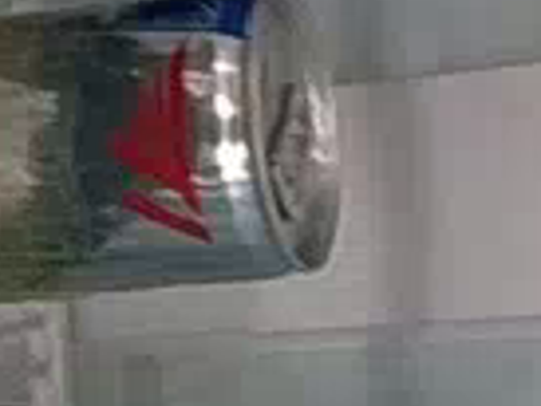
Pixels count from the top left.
| pixel [262, 112] depth (from camera) (cm) | 13.1 |
| pixel [53, 238] depth (from camera) (cm) | 14.1 |
| straight-line distance pixel [254, 337] to pixel [21, 65] (cm) | 19.9 |
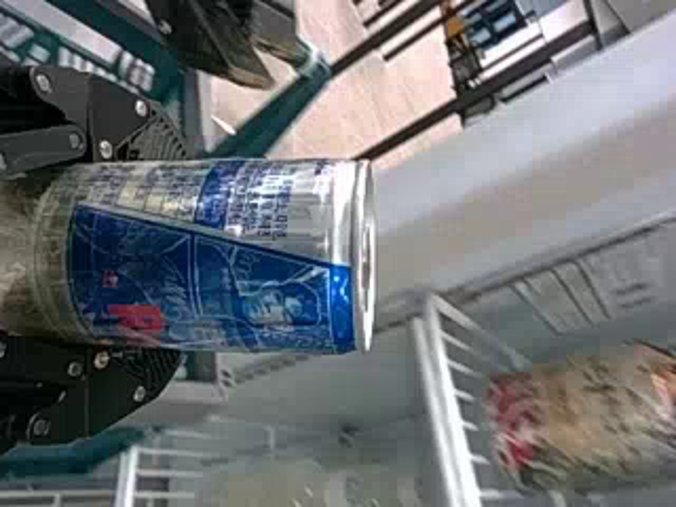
| pixel [385, 246] depth (from camera) (cm) | 24.2 |
| pixel [647, 115] depth (from camera) (cm) | 18.4 |
| straight-line distance pixel [410, 406] to pixel [104, 250] (cm) | 48.5 |
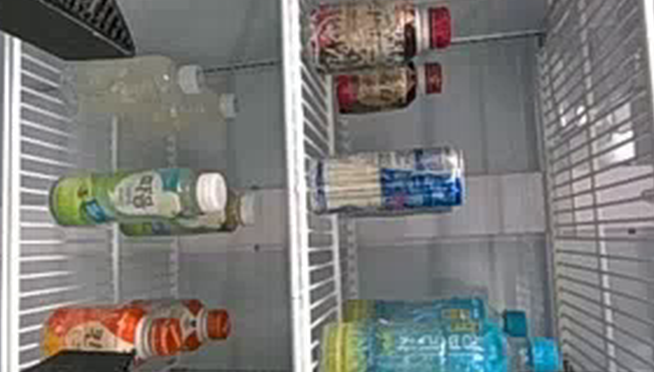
| pixel [3, 15] depth (from camera) (cm) | 13.0 |
| pixel [550, 45] depth (from camera) (cm) | 68.8 |
| straight-line distance pixel [349, 333] to pixel [550, 45] (cm) | 48.3 |
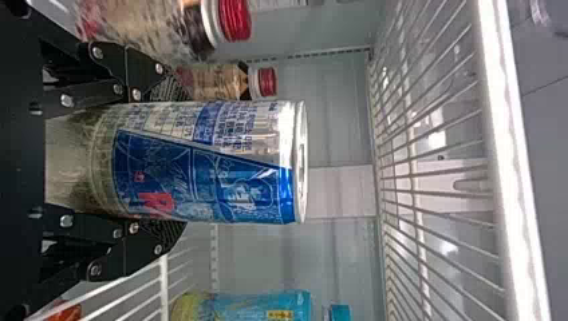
| pixel [355, 302] depth (from camera) (cm) | 48.2 |
| pixel [192, 48] depth (from camera) (cm) | 22.7 |
| straight-line distance pixel [192, 48] to pixel [296, 130] (cm) | 16.4 |
